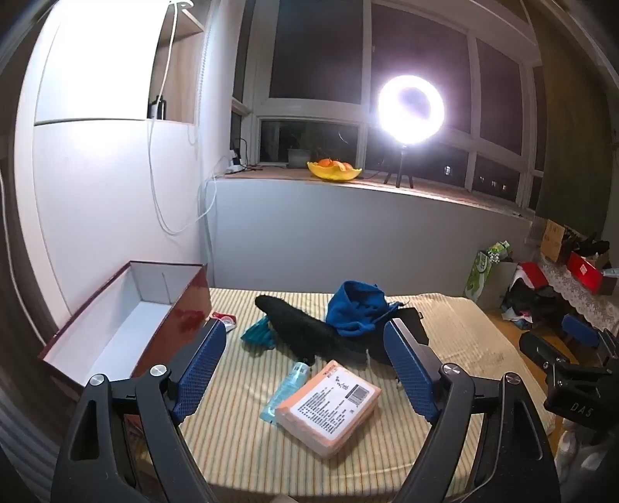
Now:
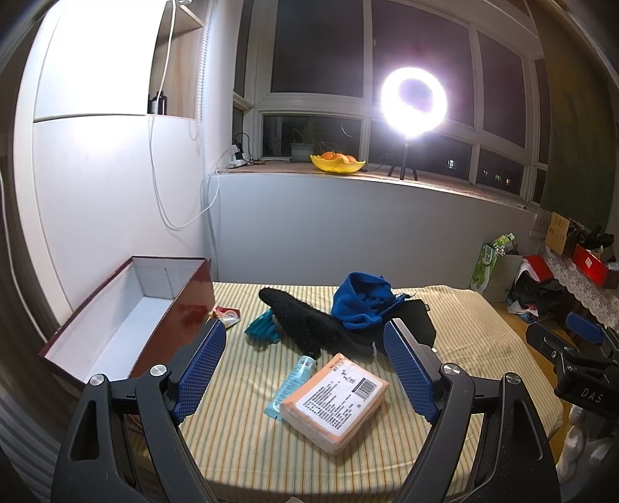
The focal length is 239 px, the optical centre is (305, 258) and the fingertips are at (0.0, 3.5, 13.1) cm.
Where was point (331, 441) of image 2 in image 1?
[325, 445]
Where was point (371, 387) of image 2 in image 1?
[364, 393]
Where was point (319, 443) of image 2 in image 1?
[313, 447]
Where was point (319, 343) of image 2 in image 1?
[314, 350]
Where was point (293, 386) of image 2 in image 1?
[287, 391]
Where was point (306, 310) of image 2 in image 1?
[301, 317]
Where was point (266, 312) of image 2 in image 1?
[262, 319]
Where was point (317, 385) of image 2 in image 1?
[312, 391]
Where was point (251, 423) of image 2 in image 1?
[247, 426]
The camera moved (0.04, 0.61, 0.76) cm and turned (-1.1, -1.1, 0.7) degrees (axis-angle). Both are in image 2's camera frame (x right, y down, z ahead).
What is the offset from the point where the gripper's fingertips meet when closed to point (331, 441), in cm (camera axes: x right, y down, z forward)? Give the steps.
Match in image 1: (325, 445)
Lens distortion: too large to triangulate
Depth by eye ≈ 18.8 cm
Right of the camera ≈ 2.6 cm
Down from the camera ≈ 18.5 cm
From the fingertips = (right, down, depth) - fingertips = (2.6, 18.5, 18.8) - (0.0, 3.5, 13.1) = (2.6, 15.0, 5.7) cm
Between the fingers? no
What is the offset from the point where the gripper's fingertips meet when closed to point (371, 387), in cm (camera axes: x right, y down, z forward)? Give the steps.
Match in image 1: (364, 393)
Lens distortion: too large to triangulate
Depth by eye ≈ 24.9 cm
Right of the camera ≈ 7.9 cm
Down from the camera ≈ 15.5 cm
From the fingertips = (right, down, depth) - fingertips = (7.9, 15.5, 24.9) - (0.0, 3.5, 13.1) = (7.9, 12.0, 11.8) cm
Between the fingers? no
